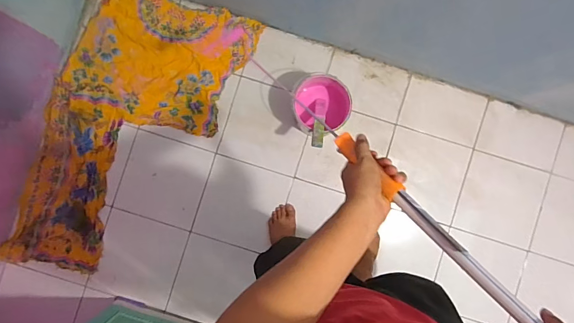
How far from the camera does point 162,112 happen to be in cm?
129.0

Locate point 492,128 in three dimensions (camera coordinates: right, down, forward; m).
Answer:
(0.733, -0.117, 1.285)

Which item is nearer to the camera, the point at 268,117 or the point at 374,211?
the point at 374,211

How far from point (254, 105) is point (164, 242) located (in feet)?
1.878

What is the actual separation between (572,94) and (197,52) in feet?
4.059

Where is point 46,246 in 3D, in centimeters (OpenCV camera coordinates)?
(-83.3, 29.3, 127.2)

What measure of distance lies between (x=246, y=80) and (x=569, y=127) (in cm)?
114.8

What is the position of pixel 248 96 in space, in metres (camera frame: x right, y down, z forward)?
(-0.137, -0.229, 1.282)

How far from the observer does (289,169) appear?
1.312 meters

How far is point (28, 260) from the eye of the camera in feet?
4.148

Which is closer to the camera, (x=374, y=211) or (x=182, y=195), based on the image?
(x=374, y=211)

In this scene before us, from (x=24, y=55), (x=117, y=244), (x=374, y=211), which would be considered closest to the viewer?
(x=374, y=211)

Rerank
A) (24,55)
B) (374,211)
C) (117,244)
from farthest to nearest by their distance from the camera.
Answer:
(117,244), (24,55), (374,211)

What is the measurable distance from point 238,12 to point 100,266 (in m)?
1.018

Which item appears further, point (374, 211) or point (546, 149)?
point (546, 149)

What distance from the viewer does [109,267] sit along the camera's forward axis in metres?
1.280

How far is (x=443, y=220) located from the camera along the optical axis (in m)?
1.255

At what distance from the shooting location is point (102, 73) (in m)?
1.293

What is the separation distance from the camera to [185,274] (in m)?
1.274

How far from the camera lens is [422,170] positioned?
4.073ft

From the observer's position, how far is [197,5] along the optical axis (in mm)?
1295

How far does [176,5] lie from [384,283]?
1.135 metres

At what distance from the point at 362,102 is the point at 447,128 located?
31.9 centimetres
